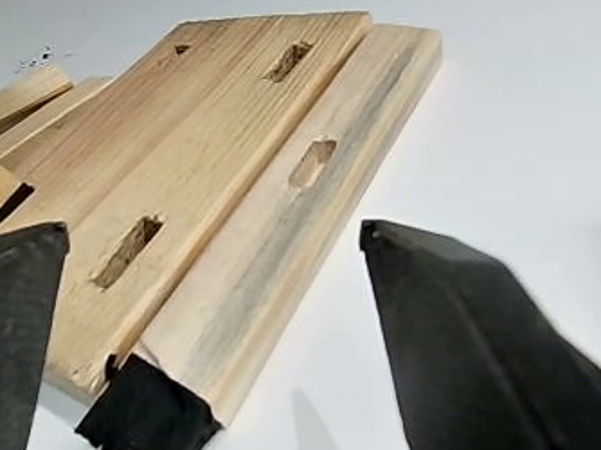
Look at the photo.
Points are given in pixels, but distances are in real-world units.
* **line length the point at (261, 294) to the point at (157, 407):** 4.5cm
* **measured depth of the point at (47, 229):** 9.3cm
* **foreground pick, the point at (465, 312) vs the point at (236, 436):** the point at (465, 312)
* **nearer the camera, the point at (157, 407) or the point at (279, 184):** the point at (157, 407)
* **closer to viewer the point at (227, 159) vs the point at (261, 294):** the point at (261, 294)
